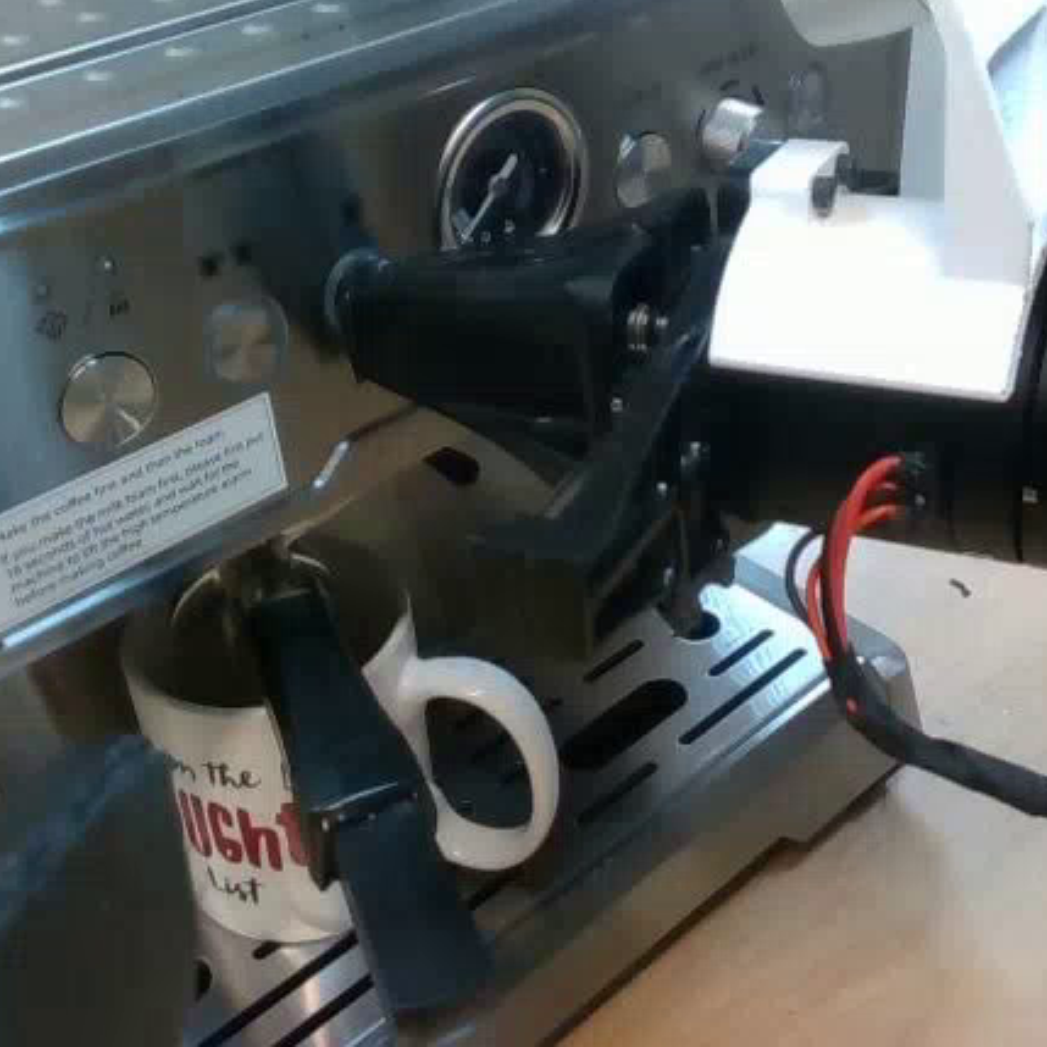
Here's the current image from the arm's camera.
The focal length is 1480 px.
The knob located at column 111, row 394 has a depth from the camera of 28 centimetres.
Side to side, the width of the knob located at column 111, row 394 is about 2 centimetres.
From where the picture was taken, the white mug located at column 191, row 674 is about 40 centimetres away.
